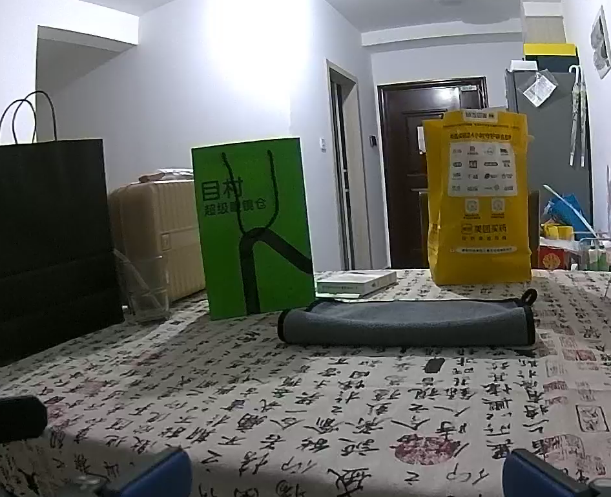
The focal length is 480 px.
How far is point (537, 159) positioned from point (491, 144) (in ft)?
8.75

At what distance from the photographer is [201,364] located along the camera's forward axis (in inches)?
20.61

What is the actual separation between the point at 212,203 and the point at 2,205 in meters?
0.33

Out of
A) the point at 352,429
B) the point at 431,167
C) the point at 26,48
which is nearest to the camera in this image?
the point at 352,429

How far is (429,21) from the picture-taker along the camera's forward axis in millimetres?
4441

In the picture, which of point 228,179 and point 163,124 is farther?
point 163,124

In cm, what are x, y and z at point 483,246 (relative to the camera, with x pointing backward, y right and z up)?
(-79.7, 30.6, 1.0)

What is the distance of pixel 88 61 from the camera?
3703 mm

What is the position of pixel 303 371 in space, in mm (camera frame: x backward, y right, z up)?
(-474, -2, -123)

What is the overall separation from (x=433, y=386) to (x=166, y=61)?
148.32 inches

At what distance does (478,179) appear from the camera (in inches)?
30.33

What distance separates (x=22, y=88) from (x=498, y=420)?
3321 mm

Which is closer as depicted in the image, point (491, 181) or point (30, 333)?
point (30, 333)

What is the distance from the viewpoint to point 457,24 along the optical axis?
4.46m

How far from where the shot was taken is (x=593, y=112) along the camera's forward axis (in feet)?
8.50

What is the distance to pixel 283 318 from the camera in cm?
56.8

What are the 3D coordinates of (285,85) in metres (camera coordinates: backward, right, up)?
(-3.232, -0.152, 1.144)

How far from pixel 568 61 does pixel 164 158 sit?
3079 millimetres

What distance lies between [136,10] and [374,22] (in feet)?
7.58

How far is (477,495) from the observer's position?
232mm

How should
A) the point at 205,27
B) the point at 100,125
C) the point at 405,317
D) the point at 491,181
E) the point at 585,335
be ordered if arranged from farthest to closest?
the point at 100,125 → the point at 205,27 → the point at 491,181 → the point at 405,317 → the point at 585,335

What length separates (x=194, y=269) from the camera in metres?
0.94

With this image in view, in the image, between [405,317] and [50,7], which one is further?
[50,7]
